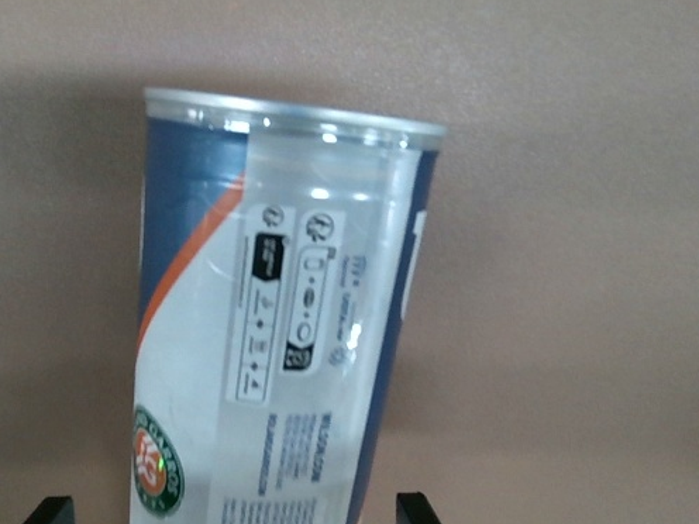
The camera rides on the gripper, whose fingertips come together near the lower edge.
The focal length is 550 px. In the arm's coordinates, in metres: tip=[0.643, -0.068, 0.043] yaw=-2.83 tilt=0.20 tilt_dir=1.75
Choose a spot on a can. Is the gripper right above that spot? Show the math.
Can: pixel (286, 207)
Going straight down, the gripper lands at: (236, 503)
Gap right in the image ≈ 0.015 m
Gap up in the image ≈ 0.092 m
Image right, in the arm's axes = (cos(yaw), sin(yaw)) = (cos(-2.83), sin(-2.83)) = (-0.952, -0.307)
Image up, in the arm's axes = (-sin(yaw), cos(yaw)) = (0.307, -0.952)
Move = gap right · image right + gap up · image up = 0.015 · (-0.952, -0.307) + 0.092 · (0.307, -0.952) = (0.014, -0.092) m
Target = tip + move = (0.643, -0.068) + (0.014, -0.092) = (0.657, -0.160) m
Length of the move = √(0.014² + (-0.092)²) = 0.093 m
Lined up (within 0.02 m)? 0.093 ≥ 0.02, so no
